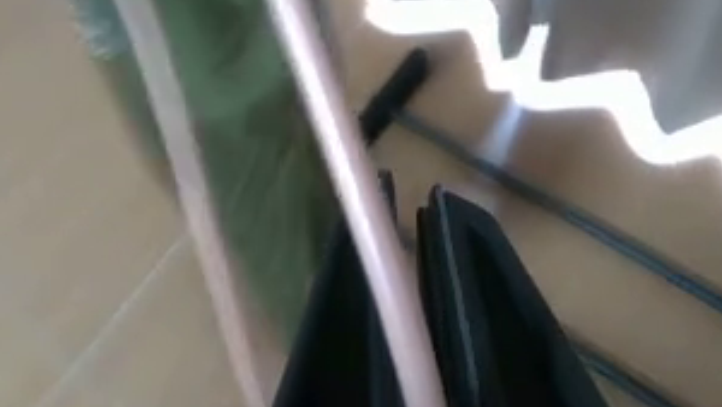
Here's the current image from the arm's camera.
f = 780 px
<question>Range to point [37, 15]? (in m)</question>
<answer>~1.283 metres.</answer>
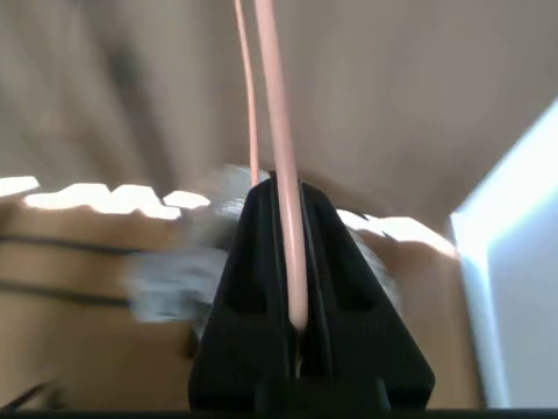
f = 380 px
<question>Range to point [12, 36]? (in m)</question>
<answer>~0.721 metres.</answer>
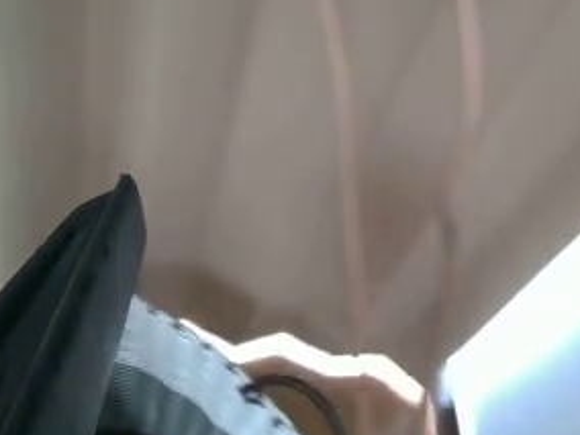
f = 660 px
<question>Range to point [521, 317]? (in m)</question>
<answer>~1.016 metres.</answer>
